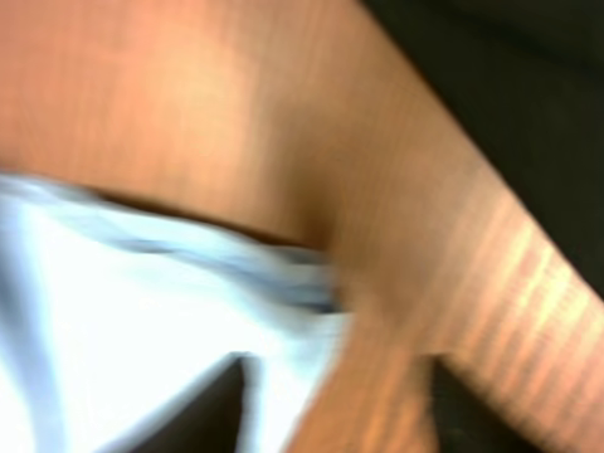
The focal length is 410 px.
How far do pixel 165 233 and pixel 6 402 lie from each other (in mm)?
111

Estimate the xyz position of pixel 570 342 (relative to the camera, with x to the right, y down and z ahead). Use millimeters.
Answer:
(99, 43, 142)

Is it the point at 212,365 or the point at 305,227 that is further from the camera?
the point at 212,365

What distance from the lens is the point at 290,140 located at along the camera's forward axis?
132 mm

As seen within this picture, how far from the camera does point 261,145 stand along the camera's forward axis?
13.4 centimetres

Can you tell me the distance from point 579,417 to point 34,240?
217 millimetres

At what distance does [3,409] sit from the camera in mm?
184

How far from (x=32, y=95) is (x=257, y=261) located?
0.295 feet

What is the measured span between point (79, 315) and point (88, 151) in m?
0.065

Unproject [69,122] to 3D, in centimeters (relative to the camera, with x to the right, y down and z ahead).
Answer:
(-7.5, -3.4, 13.9)

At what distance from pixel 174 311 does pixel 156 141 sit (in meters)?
0.063

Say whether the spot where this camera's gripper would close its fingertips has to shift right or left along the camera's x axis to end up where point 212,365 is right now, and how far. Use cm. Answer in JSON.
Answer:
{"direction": "left", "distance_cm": 4.3}

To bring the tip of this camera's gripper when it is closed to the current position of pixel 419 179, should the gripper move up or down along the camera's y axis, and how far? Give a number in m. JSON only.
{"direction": "up", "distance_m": 0.050}

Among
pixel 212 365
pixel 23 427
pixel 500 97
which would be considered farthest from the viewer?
pixel 23 427

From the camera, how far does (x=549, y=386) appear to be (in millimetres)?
149

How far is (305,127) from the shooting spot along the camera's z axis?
13.0 centimetres

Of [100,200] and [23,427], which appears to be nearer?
[100,200]

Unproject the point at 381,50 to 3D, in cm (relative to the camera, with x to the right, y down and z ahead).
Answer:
(2.4, -5.2, 12.0)

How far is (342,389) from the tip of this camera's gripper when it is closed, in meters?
0.073

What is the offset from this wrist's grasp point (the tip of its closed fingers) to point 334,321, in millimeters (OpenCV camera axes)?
(4, 0, 54)

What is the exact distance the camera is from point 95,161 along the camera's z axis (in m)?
0.142

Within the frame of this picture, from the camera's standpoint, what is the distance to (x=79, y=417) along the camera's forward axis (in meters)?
0.181

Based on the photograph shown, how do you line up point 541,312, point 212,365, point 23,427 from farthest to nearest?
point 23,427 → point 212,365 → point 541,312

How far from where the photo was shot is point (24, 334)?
0.170m

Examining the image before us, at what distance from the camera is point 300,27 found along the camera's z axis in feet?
0.396

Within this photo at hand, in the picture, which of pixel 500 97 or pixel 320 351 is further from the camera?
pixel 320 351

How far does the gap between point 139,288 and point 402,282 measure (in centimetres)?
9.7
